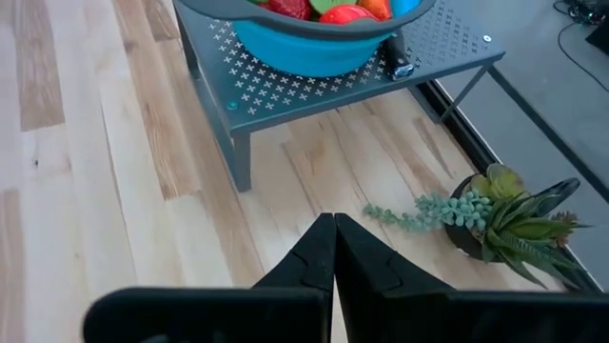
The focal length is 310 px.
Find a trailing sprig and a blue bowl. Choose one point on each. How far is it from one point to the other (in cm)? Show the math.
Trailing sprig: pixel (463, 211), depth ≈ 31.6 cm
Blue bowl: pixel (303, 56), depth ≈ 24.1 cm
Offset across the image ≈ 20.9 cm
Depth offset = 31.6 - 24.1 = 7.5 cm
Straight-line distance = √(offset across the image² + depth offset²) = √(20.9² + 7.5²) = 22.2 cm
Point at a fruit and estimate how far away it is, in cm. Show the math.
Pixel: (343, 13)
Edges: (323, 14), (373, 14)
Size in pixels = 373 - 323 = 50 px
Actual size ≈ 4.0 cm
Distance from the camera = focal length · actual size / size in pixels = 310 · 4.0 / 50 = 24.8 cm
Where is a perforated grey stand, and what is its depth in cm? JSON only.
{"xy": [254, 98], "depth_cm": 27.0}
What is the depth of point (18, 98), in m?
0.392
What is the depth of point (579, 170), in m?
1.616
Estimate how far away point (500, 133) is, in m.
1.674
